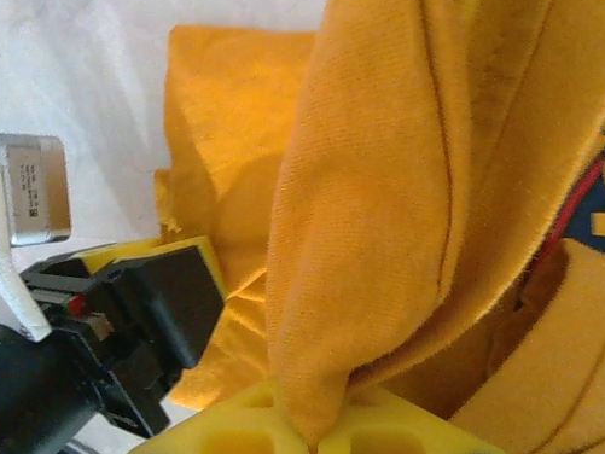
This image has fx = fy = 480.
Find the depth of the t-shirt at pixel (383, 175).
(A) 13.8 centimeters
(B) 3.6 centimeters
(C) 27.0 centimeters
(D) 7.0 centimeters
(D)
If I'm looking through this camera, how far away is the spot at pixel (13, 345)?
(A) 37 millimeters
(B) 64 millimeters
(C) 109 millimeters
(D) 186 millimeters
(D)
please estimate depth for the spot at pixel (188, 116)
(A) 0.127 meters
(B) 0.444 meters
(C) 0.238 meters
(C)
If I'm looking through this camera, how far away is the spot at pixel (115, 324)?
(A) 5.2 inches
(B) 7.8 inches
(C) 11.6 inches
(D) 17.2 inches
(B)
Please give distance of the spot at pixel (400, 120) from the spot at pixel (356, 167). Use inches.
0.4 inches.
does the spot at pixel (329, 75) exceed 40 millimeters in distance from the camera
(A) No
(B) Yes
(B)
